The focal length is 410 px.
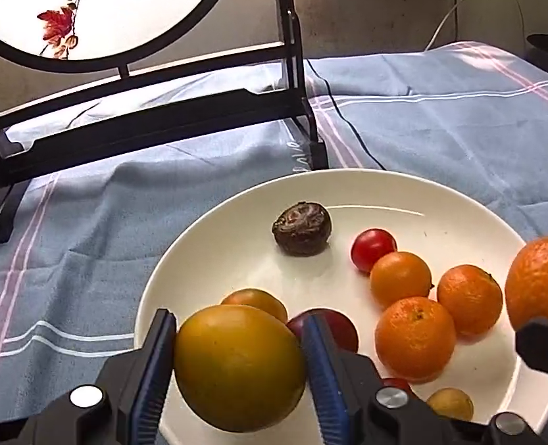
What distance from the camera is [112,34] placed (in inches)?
13.14

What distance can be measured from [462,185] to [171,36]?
310 mm

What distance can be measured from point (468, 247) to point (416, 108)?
264 millimetres

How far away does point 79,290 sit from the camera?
0.282 m

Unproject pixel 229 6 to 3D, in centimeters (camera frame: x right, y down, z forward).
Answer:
(-10.8, -57.1, 95.5)

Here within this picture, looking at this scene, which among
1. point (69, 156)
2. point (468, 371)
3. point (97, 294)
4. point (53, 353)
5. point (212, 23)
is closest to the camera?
point (468, 371)

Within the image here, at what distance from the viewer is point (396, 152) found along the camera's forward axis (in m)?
0.398

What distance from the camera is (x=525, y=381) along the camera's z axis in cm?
18.3

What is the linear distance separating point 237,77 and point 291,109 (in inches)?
7.72

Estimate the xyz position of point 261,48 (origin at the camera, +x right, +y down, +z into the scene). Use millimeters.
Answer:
(-10, -173, 376)

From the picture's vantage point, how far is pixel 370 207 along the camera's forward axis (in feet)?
1.017

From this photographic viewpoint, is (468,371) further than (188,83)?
No

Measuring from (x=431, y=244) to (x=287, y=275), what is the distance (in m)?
0.111

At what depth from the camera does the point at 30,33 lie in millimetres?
300

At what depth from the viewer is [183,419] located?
0.181 m

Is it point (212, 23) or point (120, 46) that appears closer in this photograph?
point (120, 46)

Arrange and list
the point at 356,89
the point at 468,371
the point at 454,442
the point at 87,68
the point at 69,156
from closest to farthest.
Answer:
the point at 454,442
the point at 468,371
the point at 87,68
the point at 69,156
the point at 356,89

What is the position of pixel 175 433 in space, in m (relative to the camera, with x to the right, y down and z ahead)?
(-0.044, 0.100, 0.168)

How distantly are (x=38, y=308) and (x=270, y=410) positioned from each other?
0.246 m

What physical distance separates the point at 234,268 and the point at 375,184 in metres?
0.128

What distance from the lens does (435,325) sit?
0.637 feet

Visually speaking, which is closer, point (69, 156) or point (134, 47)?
point (134, 47)

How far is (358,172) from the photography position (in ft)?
1.036
